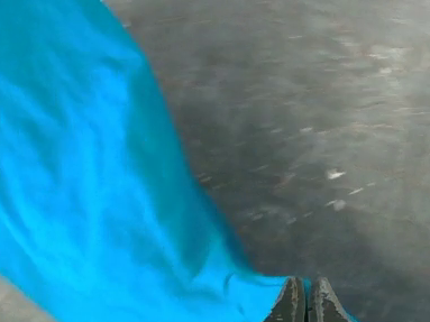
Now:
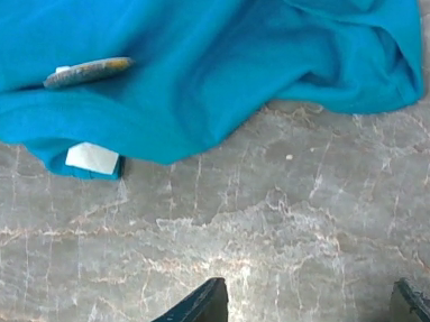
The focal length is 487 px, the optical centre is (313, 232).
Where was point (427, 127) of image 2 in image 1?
out of view
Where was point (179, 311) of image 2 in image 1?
on the gripper
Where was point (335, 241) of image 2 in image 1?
out of view
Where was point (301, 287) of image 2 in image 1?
out of view
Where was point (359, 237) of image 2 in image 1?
out of view
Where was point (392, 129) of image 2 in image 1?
out of view
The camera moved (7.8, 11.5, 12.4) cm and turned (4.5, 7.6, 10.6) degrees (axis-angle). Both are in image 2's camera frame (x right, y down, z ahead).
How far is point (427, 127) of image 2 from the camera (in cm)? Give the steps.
In image 1: out of view, so can't triangulate
Depth by eye ≈ 23.0 cm
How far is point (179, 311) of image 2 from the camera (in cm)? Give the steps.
In image 1: it moves with the camera, so can't triangulate
Depth by eye ≈ 11.4 cm
